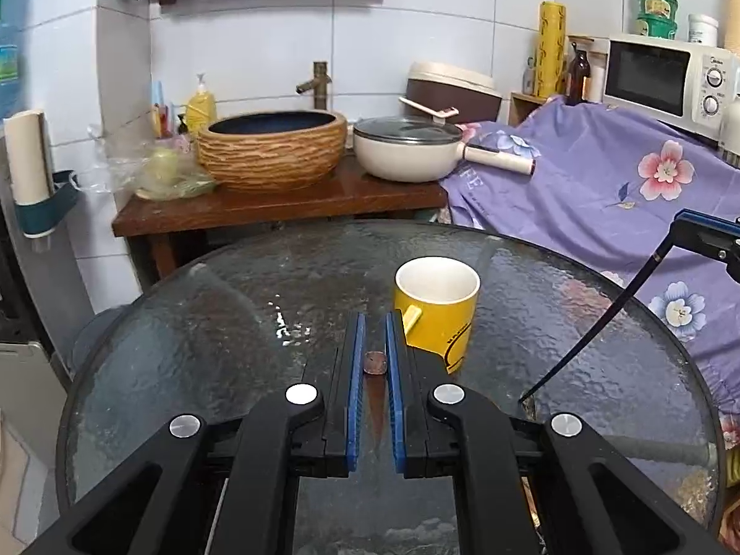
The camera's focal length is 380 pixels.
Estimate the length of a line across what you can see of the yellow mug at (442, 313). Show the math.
True span ≈ 7.9 cm
Opposite edges: (394, 304), (473, 320)
Span in pixels = sqrt((473 - 394)^2 + (320 - 304)^2) = 81 px
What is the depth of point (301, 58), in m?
1.101
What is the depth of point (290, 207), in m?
0.798
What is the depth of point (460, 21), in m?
1.181
